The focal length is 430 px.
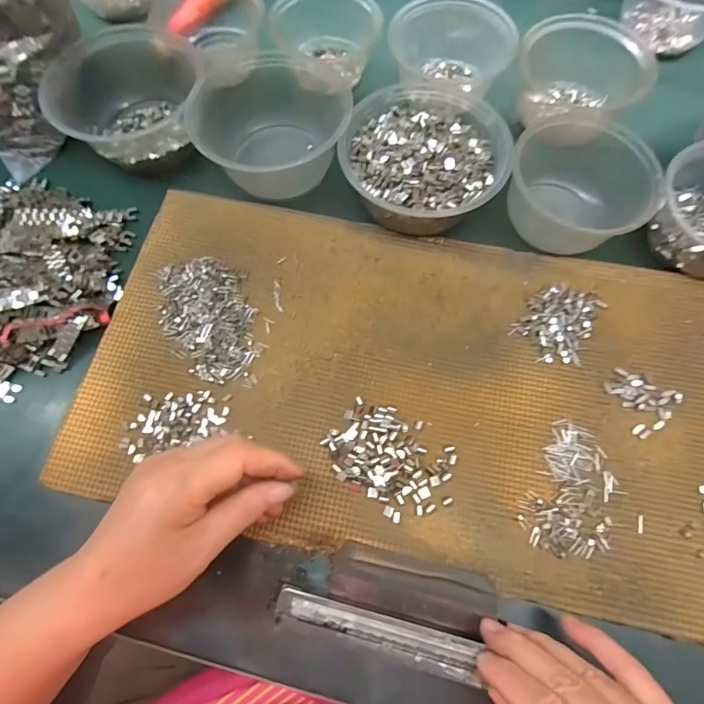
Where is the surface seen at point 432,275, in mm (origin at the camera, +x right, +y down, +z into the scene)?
(68, -65, 363)

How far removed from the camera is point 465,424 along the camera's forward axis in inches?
12.53

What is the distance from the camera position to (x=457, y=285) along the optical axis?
1.180 feet

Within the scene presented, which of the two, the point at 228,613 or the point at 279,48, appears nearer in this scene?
the point at 228,613

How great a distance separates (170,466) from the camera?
23.0 centimetres

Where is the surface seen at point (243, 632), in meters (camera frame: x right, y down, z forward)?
(-0.072, 0.186, 0.285)

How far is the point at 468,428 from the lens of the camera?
31.7 cm

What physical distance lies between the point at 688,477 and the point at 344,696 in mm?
273

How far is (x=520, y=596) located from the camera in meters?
0.279

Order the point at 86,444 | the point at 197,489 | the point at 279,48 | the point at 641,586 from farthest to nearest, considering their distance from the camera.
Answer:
the point at 279,48 → the point at 86,444 → the point at 641,586 → the point at 197,489

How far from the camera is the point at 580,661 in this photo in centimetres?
23.0

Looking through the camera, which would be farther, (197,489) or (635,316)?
(635,316)

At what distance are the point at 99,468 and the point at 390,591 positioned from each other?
0.221m

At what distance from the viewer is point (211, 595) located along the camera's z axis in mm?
289

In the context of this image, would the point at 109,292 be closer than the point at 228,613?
No

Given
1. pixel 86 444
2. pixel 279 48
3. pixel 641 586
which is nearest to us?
pixel 641 586

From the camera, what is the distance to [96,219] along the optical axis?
0.372 metres

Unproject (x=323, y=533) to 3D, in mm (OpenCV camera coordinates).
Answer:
(-19, 123, 293)

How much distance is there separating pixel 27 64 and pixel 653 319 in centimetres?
54.7

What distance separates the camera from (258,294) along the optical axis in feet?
1.165

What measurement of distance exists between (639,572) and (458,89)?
434mm

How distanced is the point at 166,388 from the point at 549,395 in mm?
290

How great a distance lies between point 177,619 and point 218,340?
193 mm
